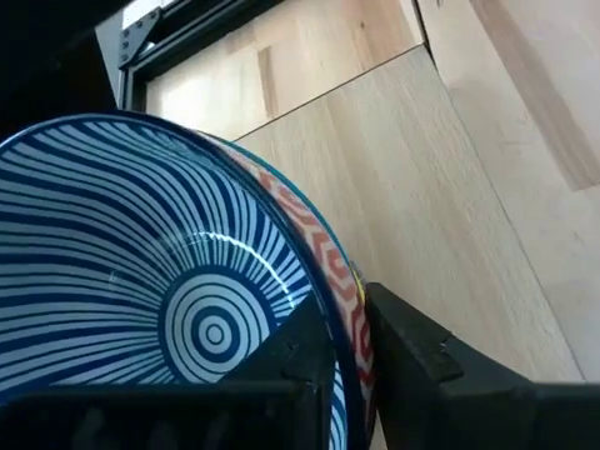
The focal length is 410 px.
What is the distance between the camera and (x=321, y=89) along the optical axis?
0.33 metres

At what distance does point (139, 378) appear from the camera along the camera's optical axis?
0.15 m

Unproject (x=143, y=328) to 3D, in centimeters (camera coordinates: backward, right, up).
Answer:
(-15.3, -5.9, -3.9)

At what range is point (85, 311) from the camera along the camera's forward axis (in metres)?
0.15

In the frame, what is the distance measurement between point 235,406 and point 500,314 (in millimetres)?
171

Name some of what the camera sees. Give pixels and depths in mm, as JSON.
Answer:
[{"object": "rayed bowl", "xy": [121, 275], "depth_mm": 150}]

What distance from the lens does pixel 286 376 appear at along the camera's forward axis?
6.0cm

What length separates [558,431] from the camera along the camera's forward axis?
36 mm

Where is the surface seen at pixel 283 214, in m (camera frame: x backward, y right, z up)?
(-0.085, -0.003, 0.002)

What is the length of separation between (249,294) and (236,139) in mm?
242

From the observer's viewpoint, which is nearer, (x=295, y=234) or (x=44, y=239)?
(x=295, y=234)

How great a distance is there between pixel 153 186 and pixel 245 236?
0.04m

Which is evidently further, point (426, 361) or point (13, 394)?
point (13, 394)

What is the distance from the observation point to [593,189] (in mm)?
211

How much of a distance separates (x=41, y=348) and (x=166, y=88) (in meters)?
0.36

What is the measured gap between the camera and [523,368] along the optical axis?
0.17 m

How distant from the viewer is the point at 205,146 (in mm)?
93

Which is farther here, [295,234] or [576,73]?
[576,73]
